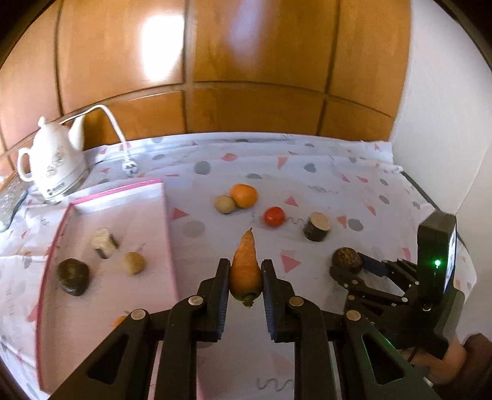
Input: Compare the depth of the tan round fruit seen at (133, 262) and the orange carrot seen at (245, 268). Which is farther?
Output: Between the tan round fruit seen at (133, 262) and the orange carrot seen at (245, 268), the greater distance from the camera belongs to the tan round fruit.
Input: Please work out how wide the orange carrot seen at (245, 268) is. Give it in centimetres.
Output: The estimated width of the orange carrot seen at (245, 268) is 1.7 centimetres.
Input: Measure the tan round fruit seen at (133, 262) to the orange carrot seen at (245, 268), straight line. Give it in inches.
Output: As the crow flies, the tan round fruit seen at (133, 262) to the orange carrot seen at (245, 268) is 5.4 inches.
